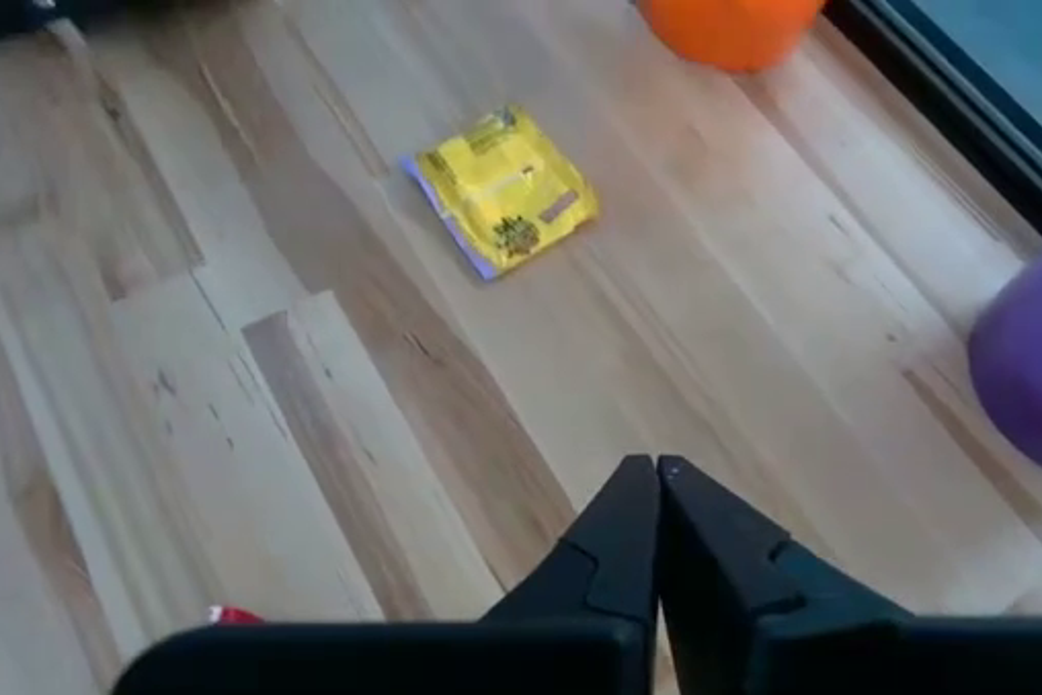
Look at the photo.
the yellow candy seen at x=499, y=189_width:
0.073m
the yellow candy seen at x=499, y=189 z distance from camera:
0.341m
